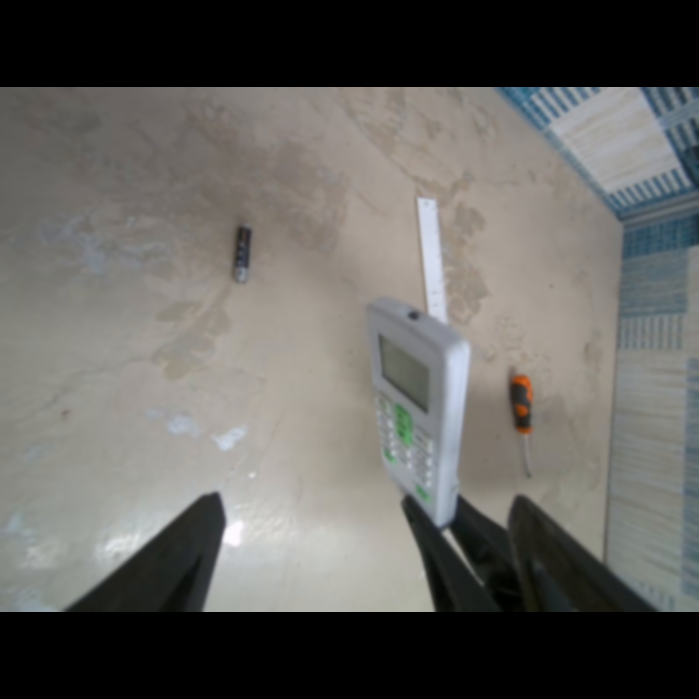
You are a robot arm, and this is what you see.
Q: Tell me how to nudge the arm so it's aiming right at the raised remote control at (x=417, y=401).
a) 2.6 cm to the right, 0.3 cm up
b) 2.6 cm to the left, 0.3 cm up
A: a
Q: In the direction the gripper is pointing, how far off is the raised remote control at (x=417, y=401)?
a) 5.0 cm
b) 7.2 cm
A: a
